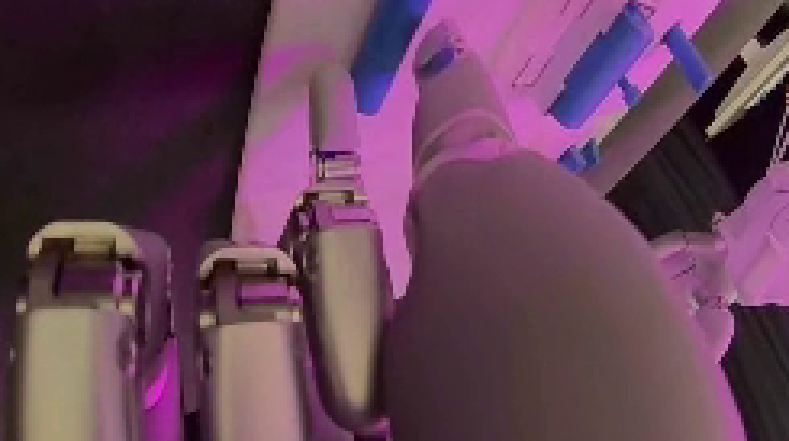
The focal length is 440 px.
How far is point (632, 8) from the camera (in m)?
0.179
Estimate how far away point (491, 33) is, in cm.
17.4
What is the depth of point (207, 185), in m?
0.147
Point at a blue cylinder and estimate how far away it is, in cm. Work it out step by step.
Pixel: (600, 69)
Edges: (559, 117), (645, 14)
Apparent size = sqrt((645 - 559)**2 + (117 - 14)**2) = 134 px
Real size ~ 6.0 cm
Depth = focal length * real size / apparent size = 440 * 6.0 / 134 = 19.7 cm
